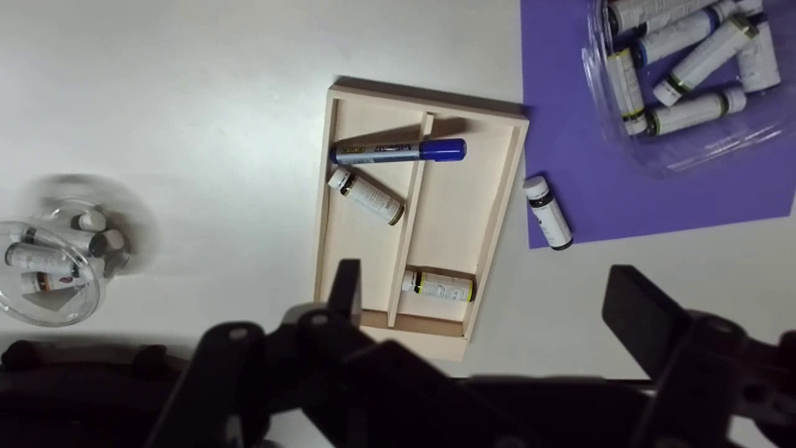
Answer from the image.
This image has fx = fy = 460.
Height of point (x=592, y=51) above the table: 1.6 cm
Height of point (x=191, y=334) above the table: 0.0 cm
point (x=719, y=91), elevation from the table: 2.2 cm
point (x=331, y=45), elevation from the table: 0.0 cm
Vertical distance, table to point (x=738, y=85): 2.1 cm
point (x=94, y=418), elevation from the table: 7.5 cm
